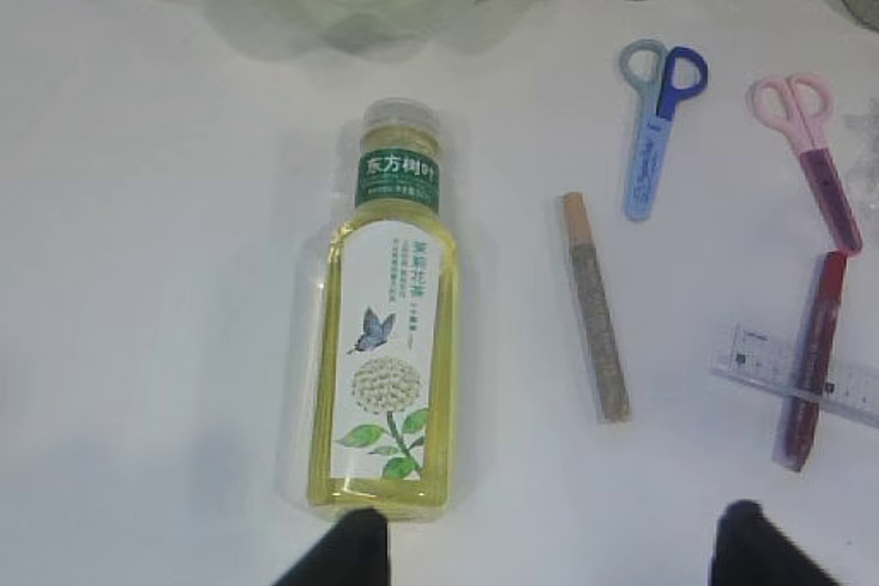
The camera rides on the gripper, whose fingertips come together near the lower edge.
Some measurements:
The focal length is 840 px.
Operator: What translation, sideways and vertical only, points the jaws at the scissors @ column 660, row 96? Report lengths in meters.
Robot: right: 0.067 metres / up: 0.030 metres
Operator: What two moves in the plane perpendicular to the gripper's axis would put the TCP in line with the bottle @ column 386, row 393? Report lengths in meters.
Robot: left: 0.067 metres / down: 0.073 metres
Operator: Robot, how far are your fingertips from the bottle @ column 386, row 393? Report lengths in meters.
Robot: 0.242 metres
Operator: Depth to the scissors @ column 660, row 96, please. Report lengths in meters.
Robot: 0.497 metres
